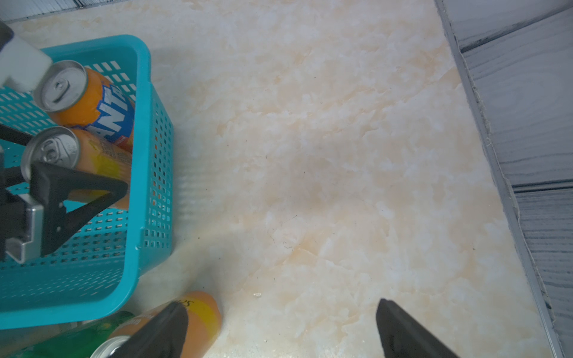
> Is the gripper going to be short of the teal plastic basket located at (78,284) even after moving 6cm in the direction it points? True or false?
True.
> gripper has to go right for the teal plastic basket? True or false?
False.
> What direction, left or right, puts the gripper in line with the orange can located at (78,97)?
Left.
> Checking: how far is the plain green can located at (76,343) from my camera right now?
About 18.3cm.
> Determine if the end effector, advanced 9cm along its pointing direction, would still be short of the orange can located at (78,97). True or false?
True.
> For alignment with the plain green can located at (76,343), would you move the gripper left or right?
Left.
